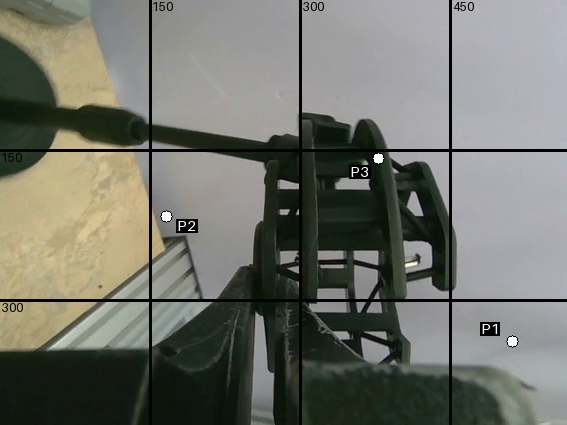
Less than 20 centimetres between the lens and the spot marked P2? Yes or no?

No.

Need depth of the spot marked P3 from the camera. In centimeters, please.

In this image, the depth of the spot marked P3 is roughly 14.1 centimetres.

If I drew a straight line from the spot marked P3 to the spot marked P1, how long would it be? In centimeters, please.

The spot marked P1 lies at a distance from the spot marked P3 of about 42.3 centimetres.

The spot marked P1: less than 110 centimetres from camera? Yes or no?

Yes.

